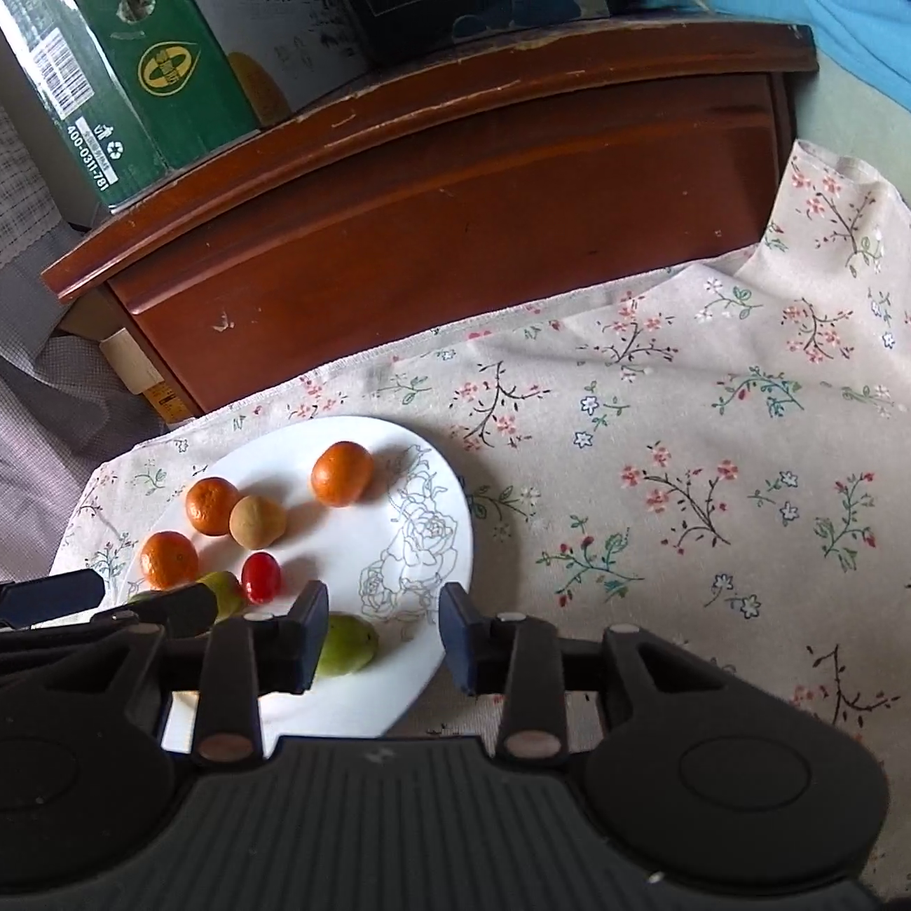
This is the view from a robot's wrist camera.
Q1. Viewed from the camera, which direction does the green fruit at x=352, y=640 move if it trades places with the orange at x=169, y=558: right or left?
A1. Left.

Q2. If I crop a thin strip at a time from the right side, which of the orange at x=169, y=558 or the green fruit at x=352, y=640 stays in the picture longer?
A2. The orange.

